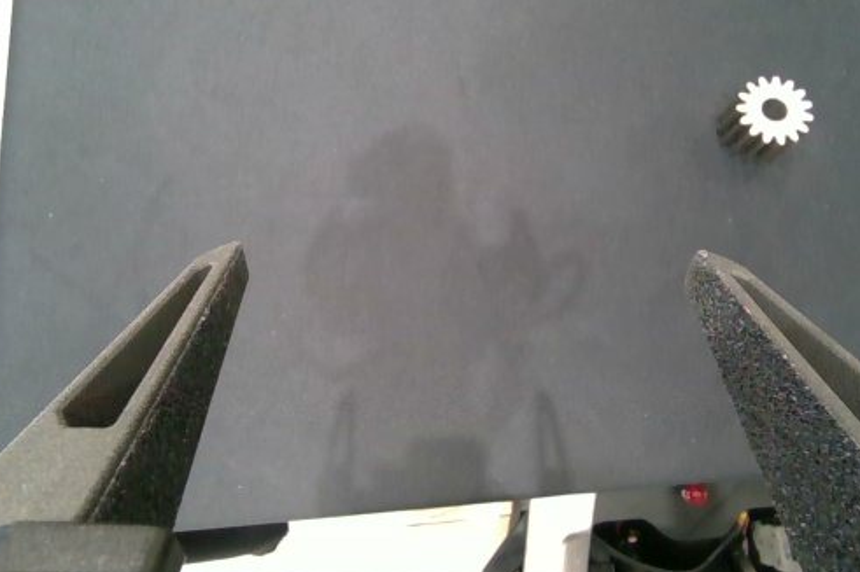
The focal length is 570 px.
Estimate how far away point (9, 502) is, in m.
0.065
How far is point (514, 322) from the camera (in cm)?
32.5
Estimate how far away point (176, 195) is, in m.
0.347
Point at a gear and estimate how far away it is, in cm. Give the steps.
Location: (764, 121)
Endpoints: (739, 96), (792, 142)
Span in the image = √((792 − 739)² + (142 − 96)²) = 70 px
Real span ≈ 4.0 cm
Distance from the camera = focal length × real span ÷ span in the image = 570 × 4.0 ÷ 70 = 32.6 cm
